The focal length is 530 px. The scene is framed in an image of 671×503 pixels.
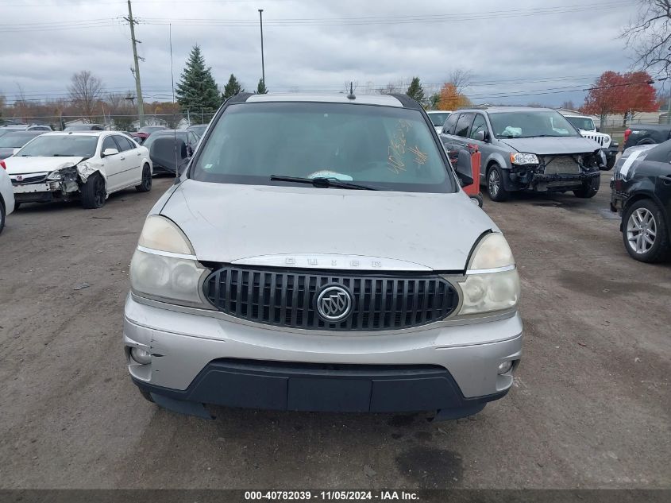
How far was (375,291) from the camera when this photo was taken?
93.0 inches

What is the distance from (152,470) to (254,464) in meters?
0.51

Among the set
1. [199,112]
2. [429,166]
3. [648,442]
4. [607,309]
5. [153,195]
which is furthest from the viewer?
[199,112]

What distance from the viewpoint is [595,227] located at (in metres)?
8.81

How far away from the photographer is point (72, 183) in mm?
10328

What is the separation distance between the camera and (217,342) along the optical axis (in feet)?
7.68

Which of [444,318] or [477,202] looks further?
[477,202]

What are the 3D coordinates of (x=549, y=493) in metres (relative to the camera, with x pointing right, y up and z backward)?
(1.04, -1.17, -2.54)

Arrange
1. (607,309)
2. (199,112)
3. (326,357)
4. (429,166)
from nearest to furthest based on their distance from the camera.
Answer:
(326,357)
(429,166)
(607,309)
(199,112)

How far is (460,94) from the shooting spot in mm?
65375

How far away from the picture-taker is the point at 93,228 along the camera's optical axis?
29.1ft

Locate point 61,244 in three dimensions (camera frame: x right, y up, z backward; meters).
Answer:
(-3.99, 0.10, -7.65)

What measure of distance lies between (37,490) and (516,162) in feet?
32.1

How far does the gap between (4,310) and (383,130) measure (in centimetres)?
384

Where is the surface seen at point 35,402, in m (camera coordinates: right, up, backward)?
(-1.86, -0.93, -3.25)

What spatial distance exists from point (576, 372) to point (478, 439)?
1.22m

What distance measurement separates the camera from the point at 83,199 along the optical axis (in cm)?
1067

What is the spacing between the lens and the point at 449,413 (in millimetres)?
2561

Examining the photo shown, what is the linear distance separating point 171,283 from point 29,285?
4064 mm

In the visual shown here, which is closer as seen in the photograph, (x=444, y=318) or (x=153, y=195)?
(x=444, y=318)

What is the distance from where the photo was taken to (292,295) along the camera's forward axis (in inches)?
92.2

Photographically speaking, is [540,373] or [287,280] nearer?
[287,280]

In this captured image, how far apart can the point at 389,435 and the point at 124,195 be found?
12044mm
